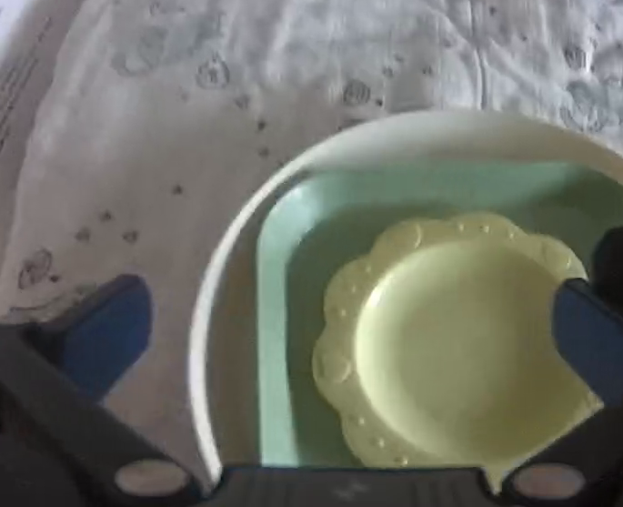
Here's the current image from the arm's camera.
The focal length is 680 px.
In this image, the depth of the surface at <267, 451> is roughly 19.2 centimeters.
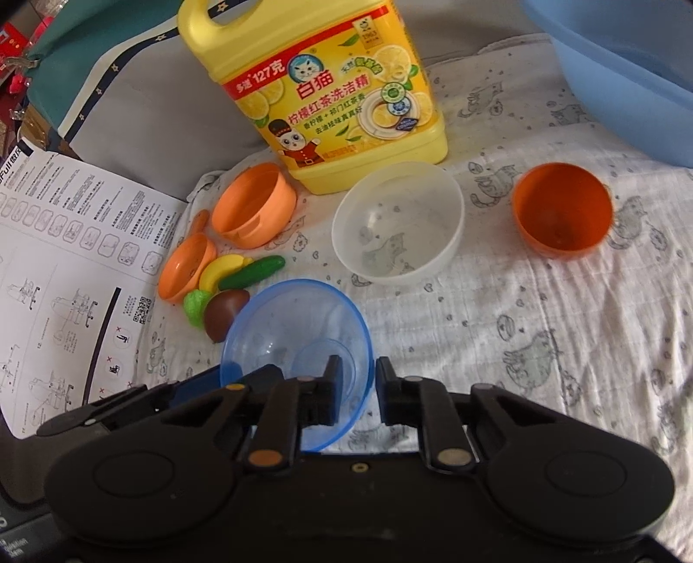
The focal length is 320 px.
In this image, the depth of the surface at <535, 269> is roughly 18.3 centimeters.
